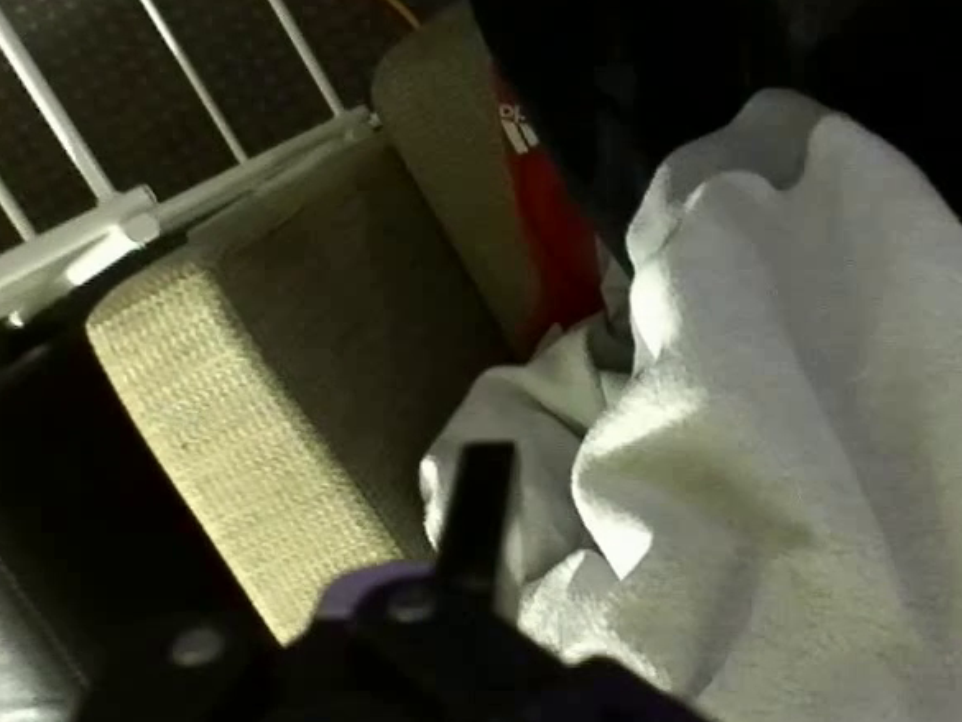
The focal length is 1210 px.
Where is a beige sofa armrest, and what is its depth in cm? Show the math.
Location: (295, 342)
Opposite edges: (219, 215), (423, 538)
Size in pixels = √((423 − 219)² + (538 − 215)²) = 382 px
True size ≈ 21.3 cm
Depth = focal length × true size ÷ size in pixels = 1210 × 21.3 ÷ 382 = 67.5 cm
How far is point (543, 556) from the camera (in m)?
0.66
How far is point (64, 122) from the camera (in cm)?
59.3
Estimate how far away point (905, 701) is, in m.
0.35
